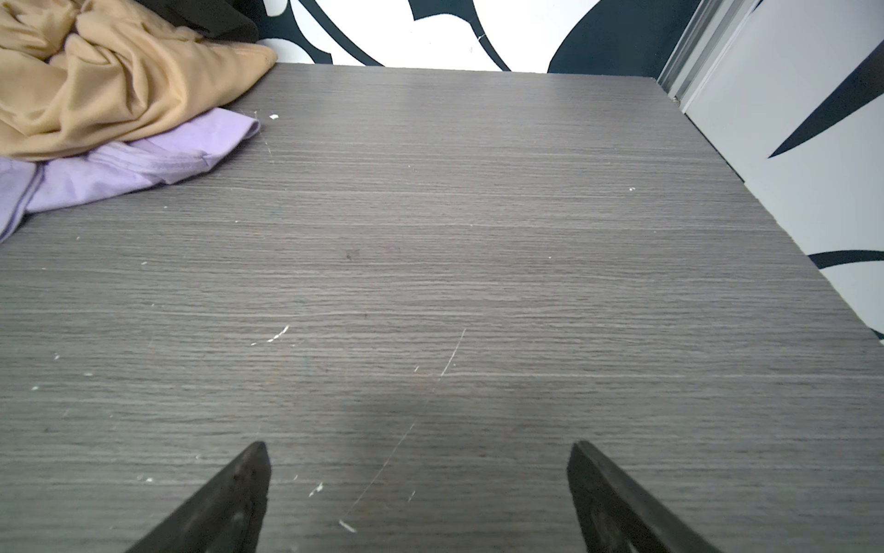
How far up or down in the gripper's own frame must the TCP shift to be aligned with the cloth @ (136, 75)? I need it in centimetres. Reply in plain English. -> Go 11.1 centimetres up.
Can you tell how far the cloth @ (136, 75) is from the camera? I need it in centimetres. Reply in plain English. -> It's roughly 23.1 centimetres from the lens.
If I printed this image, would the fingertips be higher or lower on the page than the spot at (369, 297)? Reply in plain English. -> In the image, the fingertips appear lower than the spot at (369, 297).
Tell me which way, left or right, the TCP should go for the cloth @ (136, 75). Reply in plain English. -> Left, as far as I can tell.
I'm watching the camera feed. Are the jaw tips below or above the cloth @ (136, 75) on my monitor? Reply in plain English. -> The jaw tips appear below the cloth @ (136, 75) in the photo.
